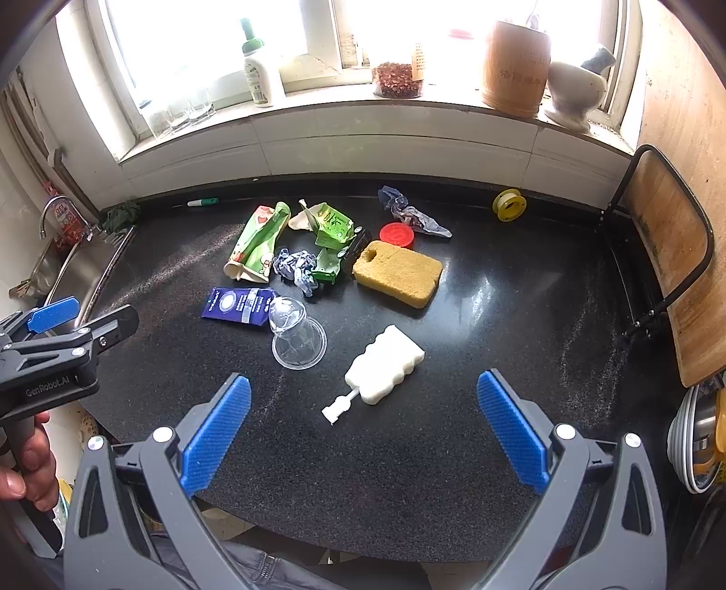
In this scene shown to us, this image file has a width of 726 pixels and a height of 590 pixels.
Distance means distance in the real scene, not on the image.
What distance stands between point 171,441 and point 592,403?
40.8cm

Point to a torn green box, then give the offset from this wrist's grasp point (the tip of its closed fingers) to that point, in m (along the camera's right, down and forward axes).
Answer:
[333, 224], offset (-0.045, -0.139, 0.251)

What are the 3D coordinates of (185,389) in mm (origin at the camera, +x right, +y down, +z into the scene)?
(-250, 128, 314)

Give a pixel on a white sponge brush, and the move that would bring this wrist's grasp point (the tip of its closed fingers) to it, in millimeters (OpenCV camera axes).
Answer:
[384, 370], offset (18, 38, 146)

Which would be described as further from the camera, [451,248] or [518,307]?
[451,248]

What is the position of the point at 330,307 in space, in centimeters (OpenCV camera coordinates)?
(-4.4, 1.3, 35.8)

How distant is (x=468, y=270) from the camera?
1.198 feet

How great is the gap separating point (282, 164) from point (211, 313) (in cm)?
28.4

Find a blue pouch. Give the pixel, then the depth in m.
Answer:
[238,306], 0.353 m

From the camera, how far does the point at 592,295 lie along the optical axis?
32.2cm

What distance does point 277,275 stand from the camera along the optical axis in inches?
15.52

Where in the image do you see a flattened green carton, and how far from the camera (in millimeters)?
(258, 242), 396 millimeters

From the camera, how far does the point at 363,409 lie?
0.289 metres

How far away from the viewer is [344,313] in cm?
35.1

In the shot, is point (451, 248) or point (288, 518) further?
point (451, 248)

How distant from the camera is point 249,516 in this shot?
0.744 feet

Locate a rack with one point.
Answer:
[680, 289]

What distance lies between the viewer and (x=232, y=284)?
15.52 inches

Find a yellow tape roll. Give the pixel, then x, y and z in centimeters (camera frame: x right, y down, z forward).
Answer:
(507,205), at (22.1, -14.2, 37.4)

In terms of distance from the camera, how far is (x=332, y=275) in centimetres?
34.5

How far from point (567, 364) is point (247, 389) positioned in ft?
1.179

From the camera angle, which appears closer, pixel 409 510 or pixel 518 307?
pixel 409 510

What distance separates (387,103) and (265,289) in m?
0.310
